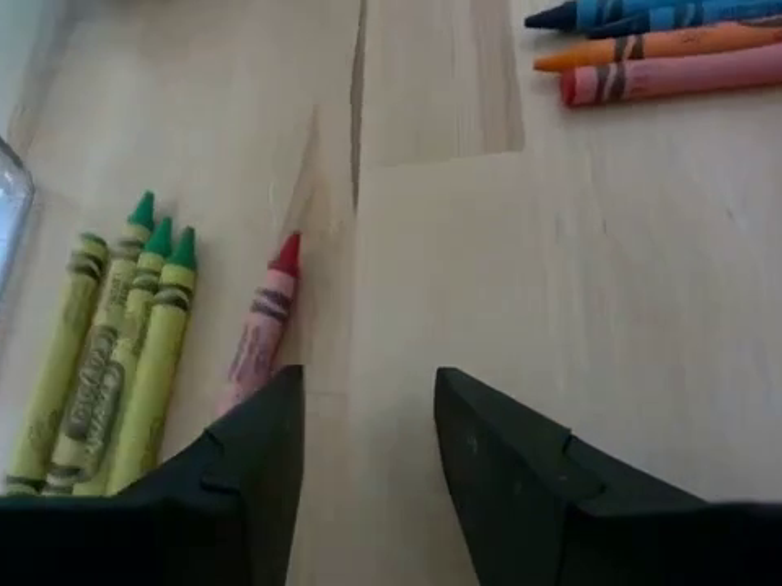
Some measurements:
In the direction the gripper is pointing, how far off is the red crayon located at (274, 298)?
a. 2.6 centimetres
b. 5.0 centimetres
a
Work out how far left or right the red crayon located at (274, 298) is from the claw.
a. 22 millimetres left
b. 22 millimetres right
a
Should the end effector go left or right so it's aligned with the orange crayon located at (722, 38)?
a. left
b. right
b
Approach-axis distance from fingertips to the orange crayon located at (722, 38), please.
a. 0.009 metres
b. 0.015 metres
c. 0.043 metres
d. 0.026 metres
c
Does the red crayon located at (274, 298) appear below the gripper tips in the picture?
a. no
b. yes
a
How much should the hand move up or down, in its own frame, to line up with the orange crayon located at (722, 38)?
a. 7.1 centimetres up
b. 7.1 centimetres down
a
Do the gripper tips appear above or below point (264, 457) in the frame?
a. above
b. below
a
